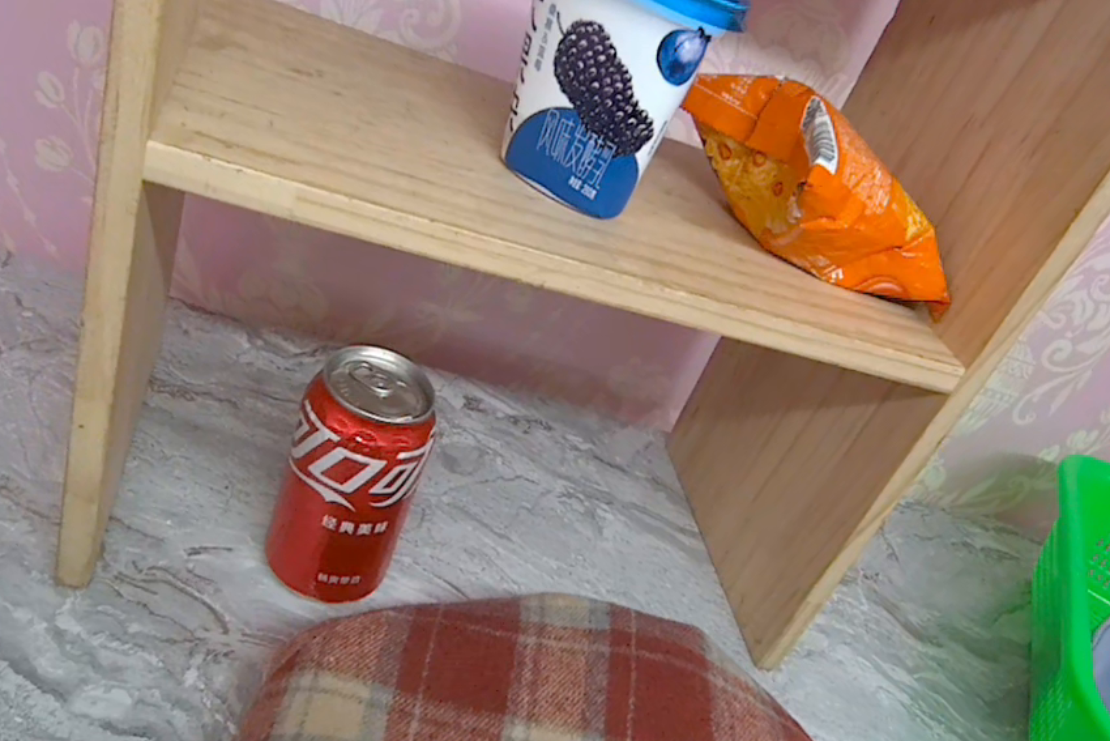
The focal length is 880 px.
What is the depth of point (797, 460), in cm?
53.3
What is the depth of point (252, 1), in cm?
45.3
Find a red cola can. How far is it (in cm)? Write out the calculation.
Location: (351, 463)
Endpoints: (308, 596), (390, 352)
Size in the image = sqrt((390 - 308)^2 + (596 - 352)^2) = 257 px
Actual size: about 12.2 cm
Distance = focal length * actual size / size in the image = 880 * 12.2 / 257 = 41.8 cm
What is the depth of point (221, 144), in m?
0.319
